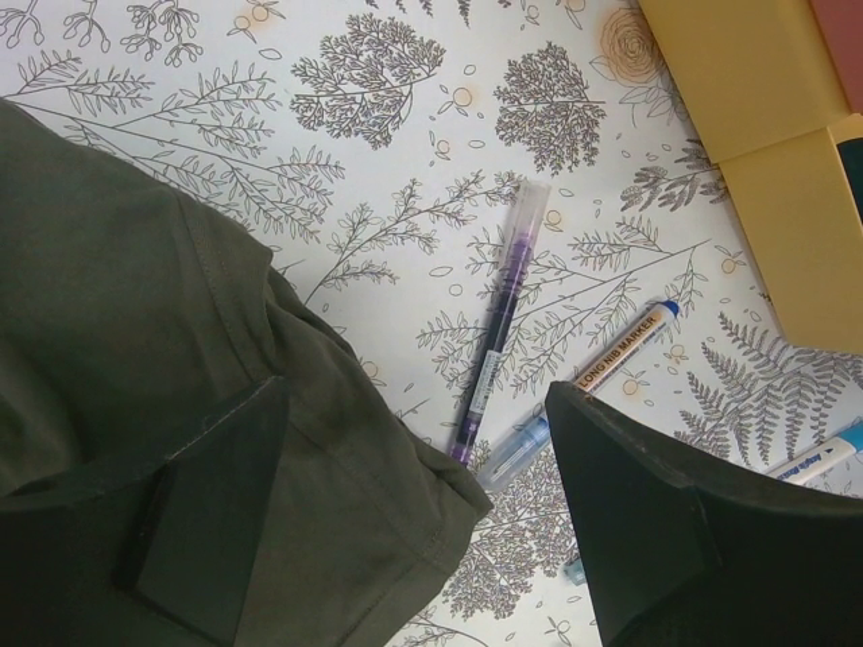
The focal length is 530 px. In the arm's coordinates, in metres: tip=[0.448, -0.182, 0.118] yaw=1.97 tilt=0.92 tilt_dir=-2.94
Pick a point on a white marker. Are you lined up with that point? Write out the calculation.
White marker: pixel (846, 444)
Where the gripper would land if lowered vertically: (374, 375)
Offset right in the picture ≈ 0.277 m
Offset up in the picture ≈ -0.044 m
Picture right, in the arm's axes = (cos(yaw), sin(yaw)) = (cos(1.97), sin(1.97)) = (-0.389, 0.921)
Picture up, in the arm's axes = (-sin(yaw), cos(yaw)) = (-0.921, -0.389)
Move = offset right × picture right + offset up × picture up = 0.277 × (-0.389, 0.921) + (-0.044) × (-0.921, -0.389) = (-0.067, 0.272) m
Goal = tip + move = (0.448, -0.182) + (-0.067, 0.272) = (0.381, 0.090) m
Length of the move = √((-0.067)² + 0.272²) = 0.280 m
Lined up (within 0.02 m)? 0.280 ≥ 0.02, so no
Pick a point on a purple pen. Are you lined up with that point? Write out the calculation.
Purple pen: pixel (531, 201)
Where the gripper would land if lowered vertically: (374, 375)
Offset right in the picture ≈ 0.076 m
Offset up in the picture ≈ 0.080 m
Picture right, in the arm's axes = (cos(yaw), sin(yaw)) = (cos(1.97), sin(1.97)) = (-0.389, 0.921)
Picture up, in the arm's axes = (-sin(yaw), cos(yaw)) = (-0.921, -0.389)
Move = offset right × picture right + offset up × picture up = 0.076 × (-0.389, 0.921) + 0.080 × (-0.921, -0.389) = (-0.103, 0.039) m
Goal = tip + move = (0.448, -0.182) + (-0.103, 0.039) = (0.345, -0.143) m
Length of the move = √((-0.103)² + 0.039²) = 0.110 m
Lined up (within 0.02 m)? 0.110 ≥ 0.02, so no
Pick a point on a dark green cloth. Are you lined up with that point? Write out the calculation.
Dark green cloth: pixel (144, 309)
Where the gripper would land if lowered vertically: (374, 375)
Offset right in the picture ≈ -0.085 m
Offset up in the picture ≈ 0.025 m
Picture right, in the arm's axes = (cos(yaw), sin(yaw)) = (cos(1.97), sin(1.97)) = (-0.389, 0.921)
Picture up, in the arm's axes = (-sin(yaw), cos(yaw)) = (-0.921, -0.389)
Move = offset right × picture right + offset up × picture up = -0.085 × (-0.389, 0.921) + 0.025 × (-0.921, -0.389) = (0.010, -0.088) m
Goal = tip + move = (0.448, -0.182) + (0.010, -0.088) = (0.458, -0.270) m
Length of the move = √(0.010² + (-0.088)²) = 0.089 m
Lined up (within 0.02 m)? 0.089 ≥ 0.02, so no
